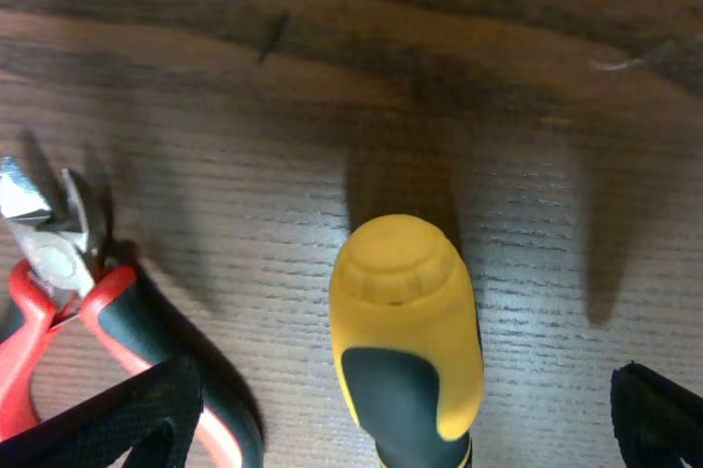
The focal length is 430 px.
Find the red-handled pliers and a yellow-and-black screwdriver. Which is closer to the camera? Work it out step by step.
Red-handled pliers: pixel (63, 284), depth ≈ 9.2 cm
Yellow-and-black screwdriver: pixel (402, 307), depth ≈ 6.6 cm
Comparison: 6.6 < 9.2
Closer to the camera: yellow-and-black screwdriver
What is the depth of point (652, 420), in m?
0.080
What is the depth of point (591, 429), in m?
0.123
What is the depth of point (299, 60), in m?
0.076
